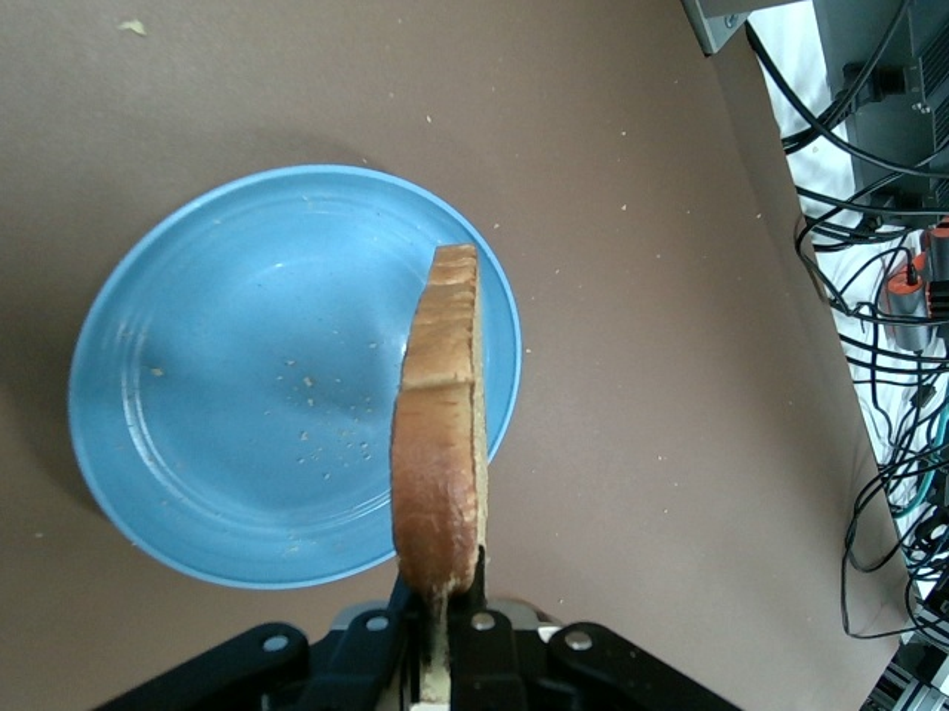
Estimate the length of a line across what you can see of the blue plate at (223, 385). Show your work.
Real size ≈ 19.3 cm
Edge pixels: (124, 535), (457, 212)
Size in the image = √((457 − 124)² + (535 − 212)²) = 464 px
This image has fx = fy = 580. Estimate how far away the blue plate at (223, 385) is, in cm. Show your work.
Distance from the camera = focal length × real size ÷ size in the image = 580 × 19.3 ÷ 464 = 24.1 cm
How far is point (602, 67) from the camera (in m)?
0.308
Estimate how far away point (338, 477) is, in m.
0.295
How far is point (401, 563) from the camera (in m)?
0.122
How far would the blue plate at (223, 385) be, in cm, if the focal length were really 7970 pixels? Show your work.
Distance from the camera = focal length × real size ÷ size in the image = 7970 × 19.3 ÷ 464 = 331.5 cm
